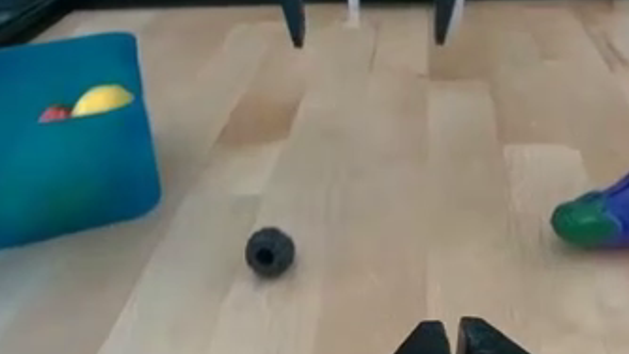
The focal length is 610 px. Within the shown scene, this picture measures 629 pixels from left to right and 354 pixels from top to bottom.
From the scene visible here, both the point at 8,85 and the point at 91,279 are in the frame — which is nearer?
the point at 91,279

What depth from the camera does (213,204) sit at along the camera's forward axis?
0.353 m

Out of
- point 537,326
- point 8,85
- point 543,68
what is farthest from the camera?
point 543,68

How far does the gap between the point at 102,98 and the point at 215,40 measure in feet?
0.714

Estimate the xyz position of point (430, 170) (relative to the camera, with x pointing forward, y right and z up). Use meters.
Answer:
(0.360, 0.069, 0.004)

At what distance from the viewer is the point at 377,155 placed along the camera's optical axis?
380 millimetres

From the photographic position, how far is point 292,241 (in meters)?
0.291

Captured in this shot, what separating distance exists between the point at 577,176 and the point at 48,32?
53.3 centimetres

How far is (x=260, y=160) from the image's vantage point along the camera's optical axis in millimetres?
390

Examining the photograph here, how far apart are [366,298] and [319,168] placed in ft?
0.392

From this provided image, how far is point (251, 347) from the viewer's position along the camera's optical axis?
0.838 ft

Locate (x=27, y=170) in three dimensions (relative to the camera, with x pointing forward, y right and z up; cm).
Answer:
(31.5, -13.8, 0.2)

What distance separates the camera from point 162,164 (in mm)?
398

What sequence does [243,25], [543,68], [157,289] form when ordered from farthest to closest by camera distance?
1. [243,25]
2. [543,68]
3. [157,289]

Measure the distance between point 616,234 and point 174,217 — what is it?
0.229m

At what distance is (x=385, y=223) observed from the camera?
32.0 centimetres

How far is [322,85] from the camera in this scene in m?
0.478

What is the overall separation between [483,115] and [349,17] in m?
0.242

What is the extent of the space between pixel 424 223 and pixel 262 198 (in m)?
0.095

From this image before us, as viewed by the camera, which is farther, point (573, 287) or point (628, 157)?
point (628, 157)

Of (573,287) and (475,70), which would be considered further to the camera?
(475,70)

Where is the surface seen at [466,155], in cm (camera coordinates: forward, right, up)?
(37.1, 9.4, 1.3)

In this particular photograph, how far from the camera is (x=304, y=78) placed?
1.625 feet
